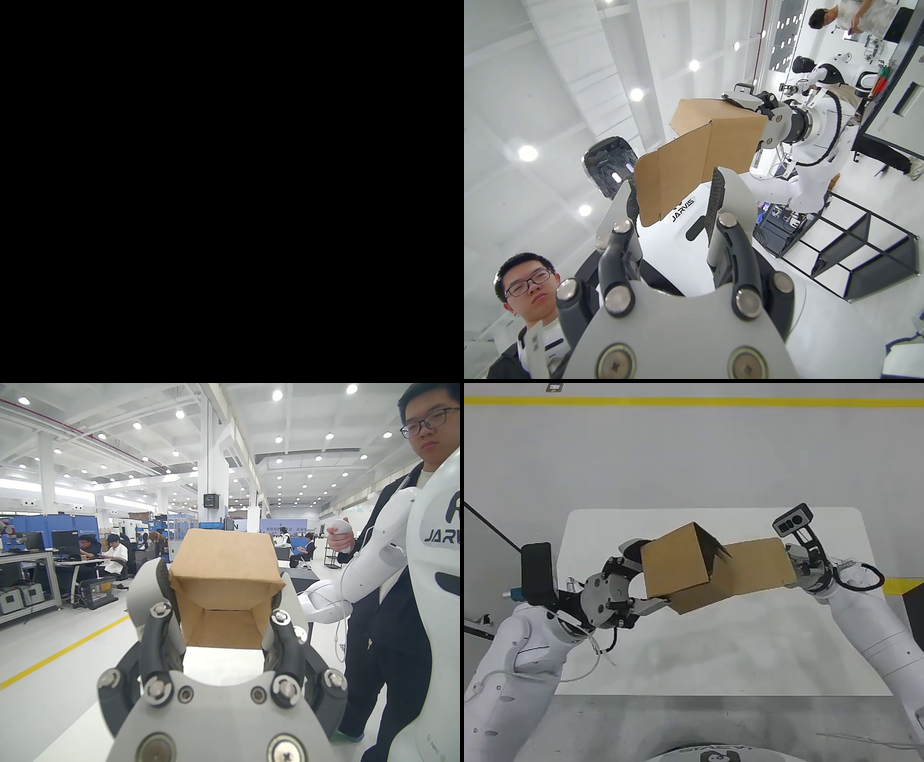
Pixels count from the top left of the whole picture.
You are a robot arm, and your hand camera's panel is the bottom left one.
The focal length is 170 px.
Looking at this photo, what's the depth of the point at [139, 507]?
6507mm
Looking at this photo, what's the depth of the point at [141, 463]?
5869mm
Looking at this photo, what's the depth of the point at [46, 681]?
1255mm
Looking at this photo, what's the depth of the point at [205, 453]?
4282mm
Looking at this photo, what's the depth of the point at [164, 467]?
6376mm
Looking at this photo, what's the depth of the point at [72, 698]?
1144mm
